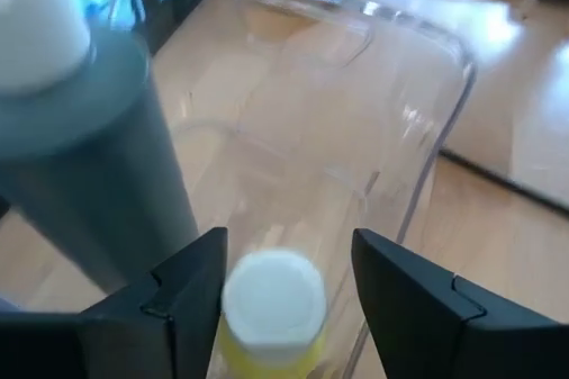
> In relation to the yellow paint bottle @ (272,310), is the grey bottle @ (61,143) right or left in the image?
left
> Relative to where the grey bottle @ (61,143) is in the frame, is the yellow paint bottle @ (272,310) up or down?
down
